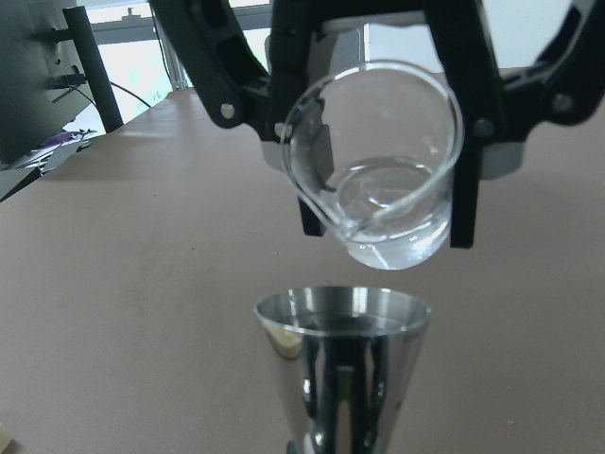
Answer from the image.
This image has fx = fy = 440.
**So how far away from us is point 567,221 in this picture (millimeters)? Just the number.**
442

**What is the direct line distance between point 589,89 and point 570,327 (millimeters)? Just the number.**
262

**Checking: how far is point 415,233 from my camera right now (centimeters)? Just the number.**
13.5

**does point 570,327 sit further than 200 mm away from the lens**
yes

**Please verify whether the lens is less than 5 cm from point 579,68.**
no

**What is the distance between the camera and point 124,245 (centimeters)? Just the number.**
49.4

